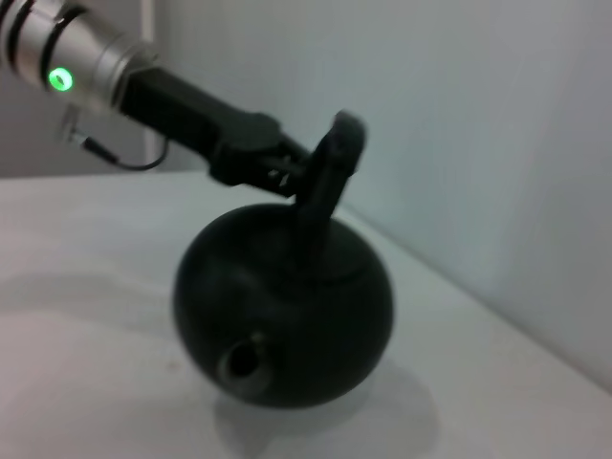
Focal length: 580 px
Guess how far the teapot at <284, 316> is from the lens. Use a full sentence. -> The teapot at <284, 316> has a depth from the camera of 30.8 centimetres.
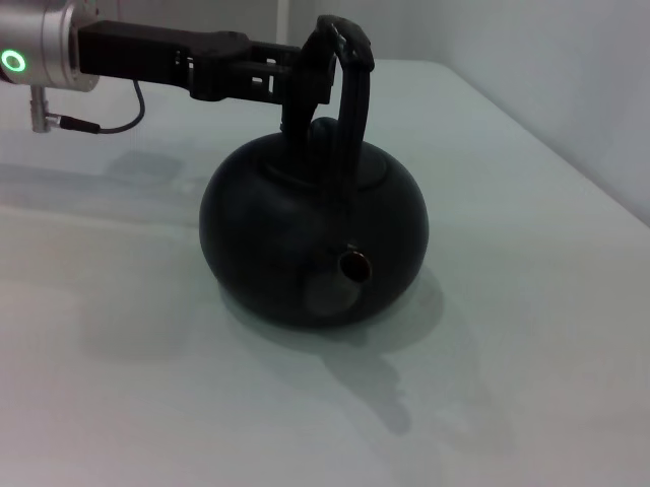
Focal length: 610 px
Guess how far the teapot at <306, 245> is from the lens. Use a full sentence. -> The teapot at <306, 245> has a depth from the camera of 29.2 centimetres.
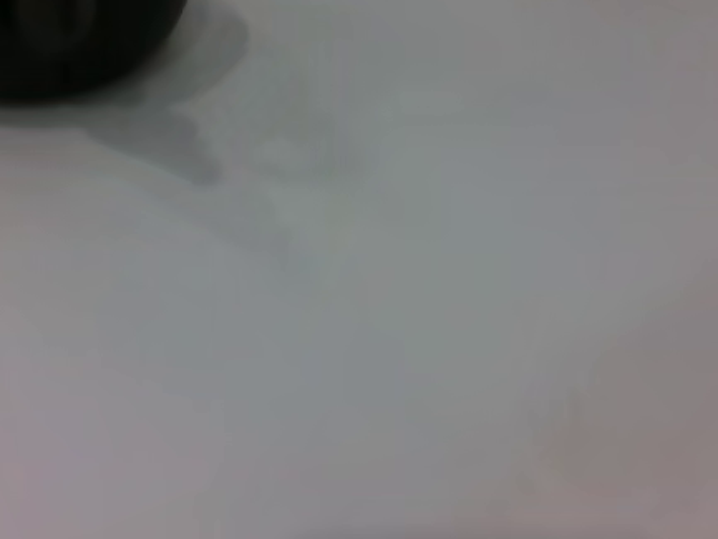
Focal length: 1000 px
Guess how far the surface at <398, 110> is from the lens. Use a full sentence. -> The surface at <398, 110> has a depth from the camera of 37.2 centimetres.
